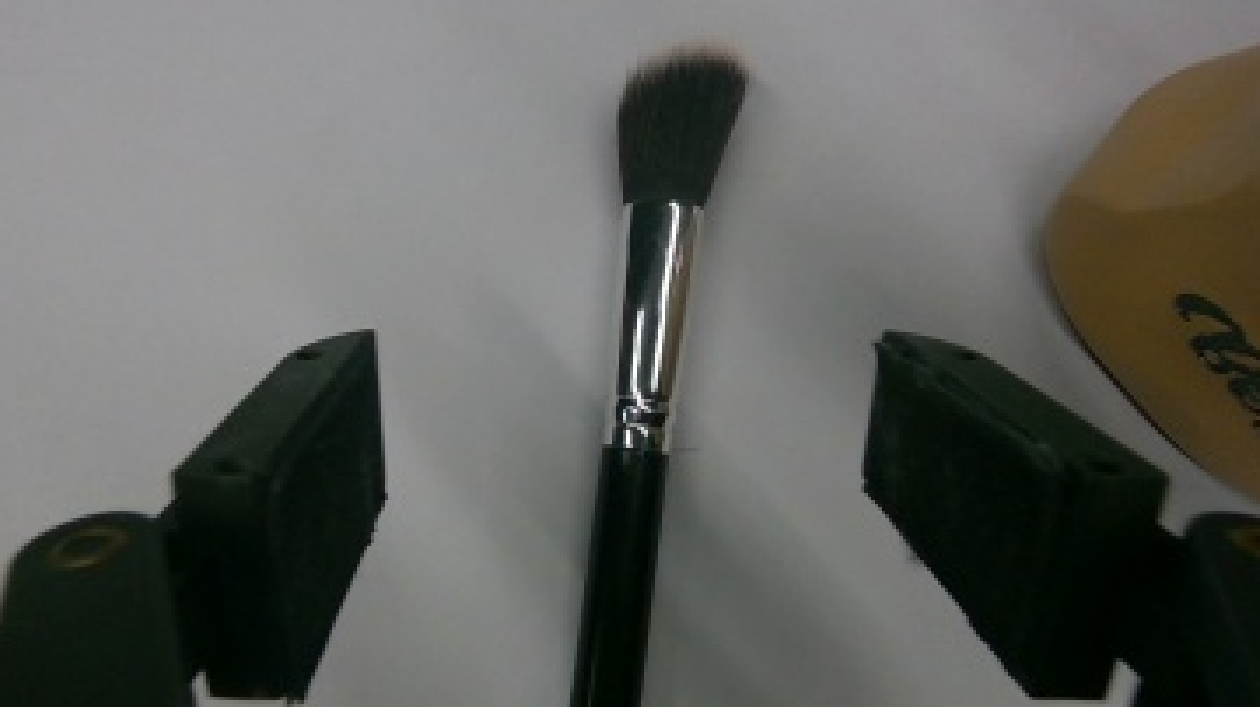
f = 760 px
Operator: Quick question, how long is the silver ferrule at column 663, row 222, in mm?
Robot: 44mm.
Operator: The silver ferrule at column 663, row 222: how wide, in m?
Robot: 0.011m.
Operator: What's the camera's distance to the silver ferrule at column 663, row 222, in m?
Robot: 0.140m.
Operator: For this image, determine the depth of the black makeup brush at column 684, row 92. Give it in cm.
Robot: 14.0cm.
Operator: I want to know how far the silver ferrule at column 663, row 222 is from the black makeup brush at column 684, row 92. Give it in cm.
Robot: 2.4cm.
